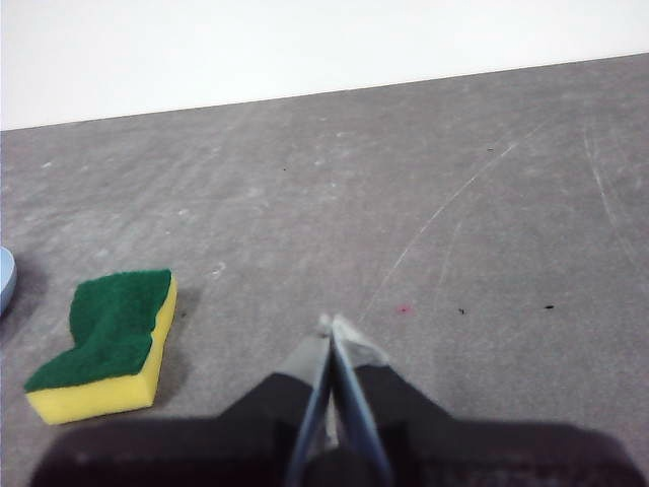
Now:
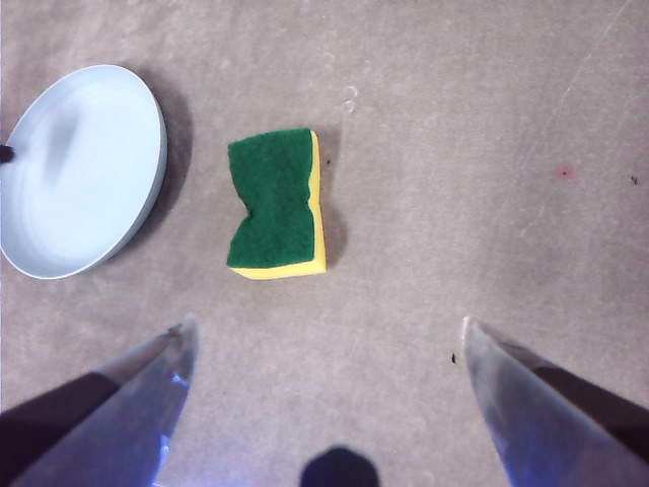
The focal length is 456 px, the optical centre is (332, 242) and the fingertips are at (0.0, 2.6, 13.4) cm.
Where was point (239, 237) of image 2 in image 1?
[53, 362]
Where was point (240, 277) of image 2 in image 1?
[38, 418]
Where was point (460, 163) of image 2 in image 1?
[313, 308]
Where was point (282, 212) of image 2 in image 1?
[117, 331]
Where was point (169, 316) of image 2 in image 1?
out of view
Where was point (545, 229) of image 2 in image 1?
[392, 351]
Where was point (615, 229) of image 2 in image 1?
[453, 347]
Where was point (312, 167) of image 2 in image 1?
[165, 304]
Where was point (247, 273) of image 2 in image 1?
[49, 405]
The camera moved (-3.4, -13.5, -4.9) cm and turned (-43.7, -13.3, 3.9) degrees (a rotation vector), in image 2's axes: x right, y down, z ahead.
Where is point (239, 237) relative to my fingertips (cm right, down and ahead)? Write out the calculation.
Same point in image 1: (53, 362)
Lens distortion: small
With the camera's turn undone = (53, 362) rotated by (43.7, 13.3, -3.9) degrees = (165, 11)
Parallax in y = 11 - 237 = -226 px
Pixels from centre = 11 - 242 = -231 px
Depth = (focal length × move down - pixels from centre × move ahead) / parallax = (456 × (-13.5) - (-231) × (-4.9)) / (-226) = (-6156 - 1131.9) / (-226) = -7287.9 / (-226) = 32.2 cm
Right of the camera = (x - centre x) × depth / focal length = (239 - 332) × 32.2 / 456 = -6.6 cm
Down from the camera = (y - centre y) × depth / focal length = (237 - 242) × 32.2 / 456 = -0.4 cm
Offset = (right, down, depth) - fingertips = (-6.6, -0.4, 32.2) - (0.0, 2.6, 13.4) = (-6.6, -3.0, 18.8) cm
Between the fingers? no
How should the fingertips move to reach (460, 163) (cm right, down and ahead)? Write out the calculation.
Same point in image 1: (313, 308)
Lens distortion: small
With the camera's turn undone = (313, 308) rotated by (43.7, 13.3, -3.9) degrees = (425, -90)
Parallax in y = -90 - 163 = -253 px
Pixels from centre = -90 - 242 = -332 px
Depth = (focal length × move down - pixels from centre × move ahead) / parallax = (456 × (-13.5) - (-332) × (-4.9)) / (-253) = (-6156 - 1626.8) / (-253) = -7782.8 / (-253) = 30.8 cm
Right of the camera = (x - centre x) × depth / focal length = (460 - 332) × 30.8 / 456 = 8.6 cm
Down from the camera = (y - centre y) × depth / focal length = (163 - 242) × 30.8 / 456 = -5.3 cm
Offset = (right, down, depth) - fingertips = (8.6, -5.3, 30.8) - (0.0, 2.6, 13.4) = (8.6, -7.9, 17.4) cm
Between the fingers? no
